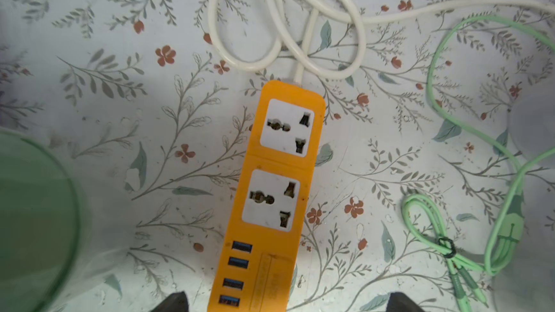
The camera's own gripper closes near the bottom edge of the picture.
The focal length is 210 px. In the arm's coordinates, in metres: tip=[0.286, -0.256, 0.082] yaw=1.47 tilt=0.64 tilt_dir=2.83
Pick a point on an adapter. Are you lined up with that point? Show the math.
Adapter: pixel (250, 290)
Going straight down, the gripper lands at: (282, 278)
Offset right in the image ~ -0.019 m
Offset up in the image ~ -0.005 m
Image right, in the arm's axes = (cos(yaw), sin(yaw)) = (cos(1.47), sin(1.47)) = (0.101, 0.995)
Image up, in the arm's axes = (-sin(yaw), cos(yaw)) = (-0.995, 0.101)
Move = offset right * image right + offset up * image up = -0.019 * (0.101, 0.995) + (-0.005) * (-0.995, 0.101) = (0.003, -0.019) m
Target = tip + move = (0.286, -0.256) + (0.003, -0.019) = (0.289, -0.275) m
Length of the move = sqrt(0.003**2 + (-0.019)**2) = 0.019 m
Lined up (within 0.02 m)? 0.019 < 0.02, so yes
